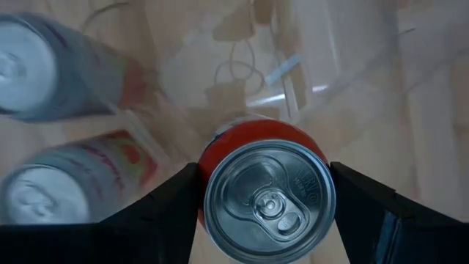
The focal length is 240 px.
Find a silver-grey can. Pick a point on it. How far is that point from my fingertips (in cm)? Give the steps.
Where the fingertips would meet: pixel (258, 175), depth ~ 11.0 cm
Silver-grey can: pixel (269, 202), depth ~ 9.4 cm
Forward = object depth - fingertip depth = 9.4 - 11.0 = -1.6 cm
Right of the fingertips ~ 0.3 cm
Down from the fingertips ~ 0.8 cm
Straight-line distance = sqrt(forward**2 + right**2 + down**2) = sqrt((-1.6)**2 + 0.3**2 + 0.8**2) = 1.8 cm
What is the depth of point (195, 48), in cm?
24.5
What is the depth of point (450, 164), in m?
0.27
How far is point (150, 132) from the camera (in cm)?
25.6
